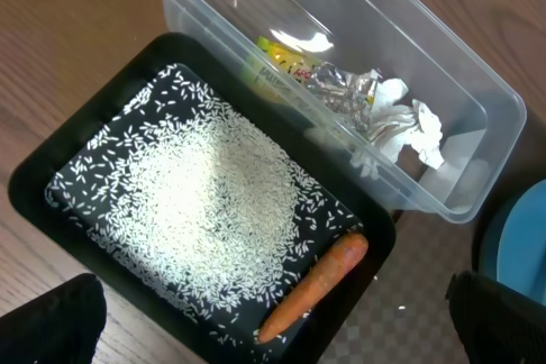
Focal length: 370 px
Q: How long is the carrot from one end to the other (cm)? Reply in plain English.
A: Somewhere around 12.9 cm.
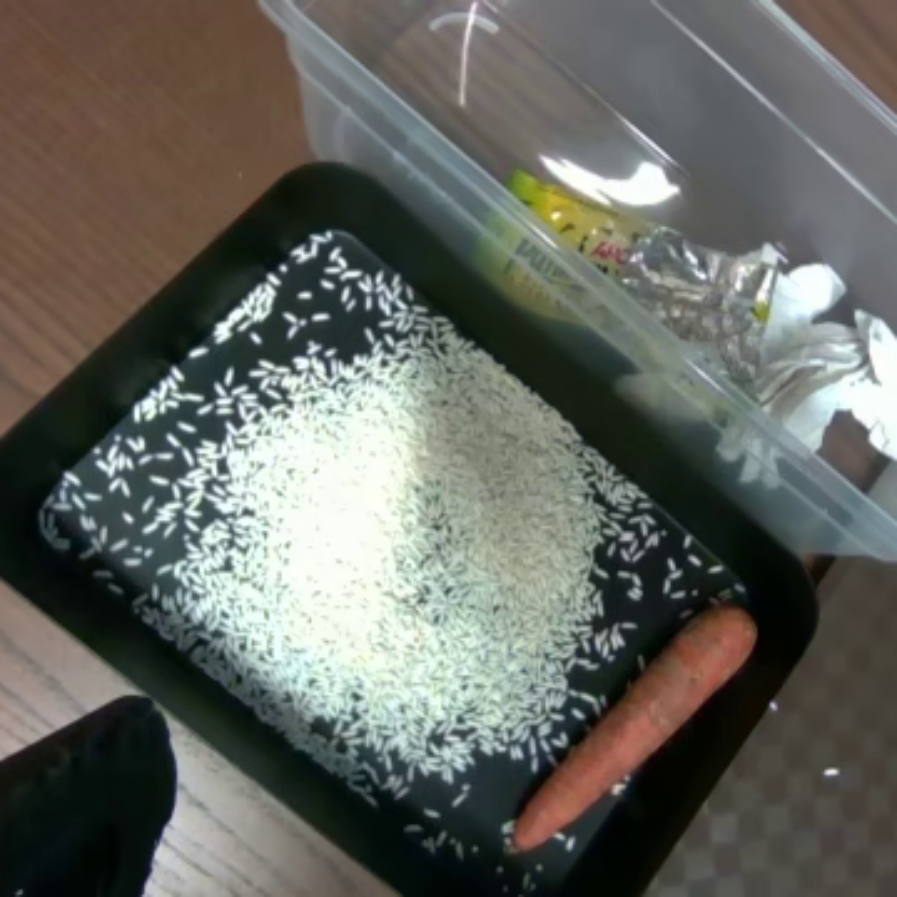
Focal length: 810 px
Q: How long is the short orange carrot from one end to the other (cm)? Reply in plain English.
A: Somewhere around 12.7 cm.
